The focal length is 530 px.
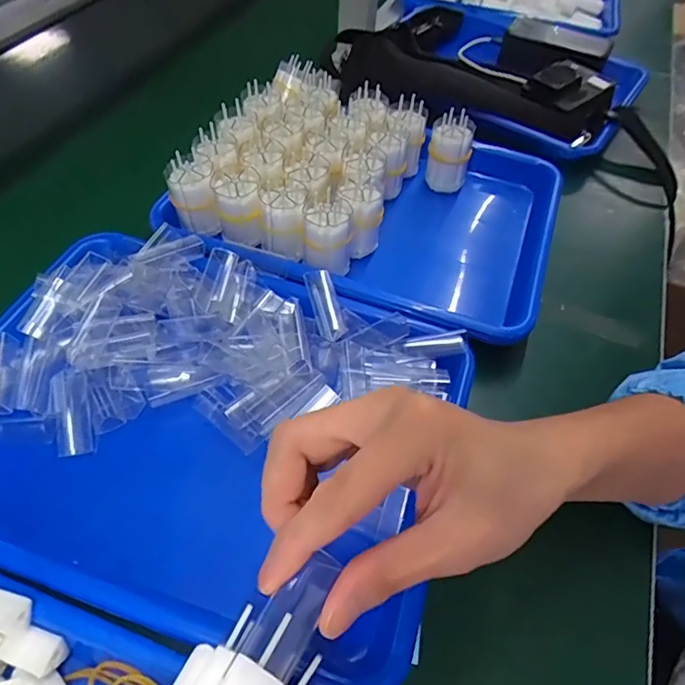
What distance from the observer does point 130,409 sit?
357 mm

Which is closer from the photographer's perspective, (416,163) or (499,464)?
(499,464)

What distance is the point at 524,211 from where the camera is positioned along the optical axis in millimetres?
532

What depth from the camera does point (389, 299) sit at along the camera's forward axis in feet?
1.339

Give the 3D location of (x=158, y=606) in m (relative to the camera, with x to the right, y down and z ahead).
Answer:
(-0.096, 0.137, 0.275)

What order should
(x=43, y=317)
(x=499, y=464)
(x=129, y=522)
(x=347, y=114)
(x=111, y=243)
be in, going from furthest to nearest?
1. (x=347, y=114)
2. (x=111, y=243)
3. (x=43, y=317)
4. (x=129, y=522)
5. (x=499, y=464)

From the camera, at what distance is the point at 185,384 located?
1.191 feet

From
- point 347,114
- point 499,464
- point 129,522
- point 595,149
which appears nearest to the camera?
point 499,464

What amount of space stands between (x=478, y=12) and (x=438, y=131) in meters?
0.420

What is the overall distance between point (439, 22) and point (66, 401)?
740 mm

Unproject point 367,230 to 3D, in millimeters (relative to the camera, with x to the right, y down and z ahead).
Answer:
(21, -94, 444)

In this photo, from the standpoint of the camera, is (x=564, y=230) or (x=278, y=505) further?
(x=564, y=230)

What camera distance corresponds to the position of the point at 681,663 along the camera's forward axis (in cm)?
42.5

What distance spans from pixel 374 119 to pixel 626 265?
32.0 centimetres

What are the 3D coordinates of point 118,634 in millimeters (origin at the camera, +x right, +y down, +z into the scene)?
(-112, 146, 265)

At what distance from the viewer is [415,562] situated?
206 millimetres

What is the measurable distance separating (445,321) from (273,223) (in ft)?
0.508

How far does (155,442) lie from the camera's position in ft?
1.170

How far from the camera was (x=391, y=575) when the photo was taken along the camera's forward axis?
0.203 metres

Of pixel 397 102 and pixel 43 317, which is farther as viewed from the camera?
pixel 397 102

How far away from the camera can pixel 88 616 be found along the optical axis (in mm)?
269

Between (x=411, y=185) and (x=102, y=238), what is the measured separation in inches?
11.72

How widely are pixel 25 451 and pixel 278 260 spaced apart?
21.6 centimetres
